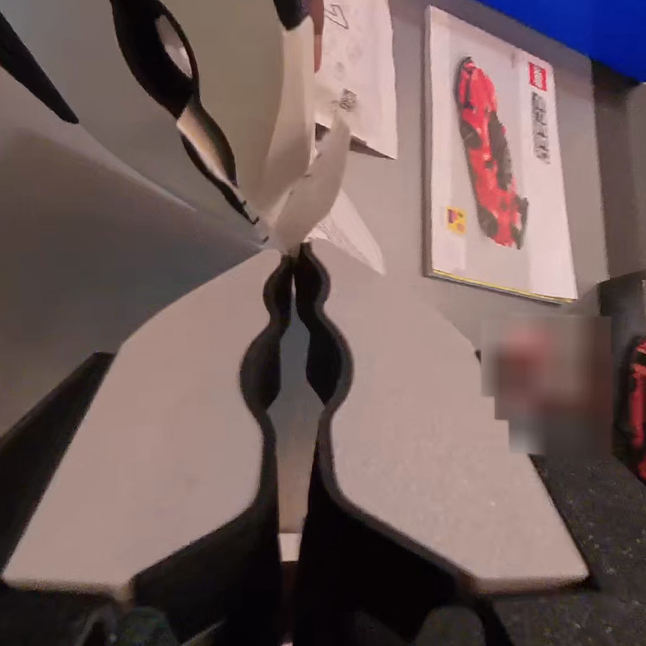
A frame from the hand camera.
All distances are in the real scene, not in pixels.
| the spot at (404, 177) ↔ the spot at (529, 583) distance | 0.342 metres |
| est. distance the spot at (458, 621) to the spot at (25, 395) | 0.236 metres |
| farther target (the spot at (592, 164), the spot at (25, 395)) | the spot at (592, 164) |
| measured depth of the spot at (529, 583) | 0.065 metres |
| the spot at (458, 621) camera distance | 0.061 metres |
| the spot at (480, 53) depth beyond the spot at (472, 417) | 0.352 metres |
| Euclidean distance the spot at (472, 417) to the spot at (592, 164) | 0.475 metres |
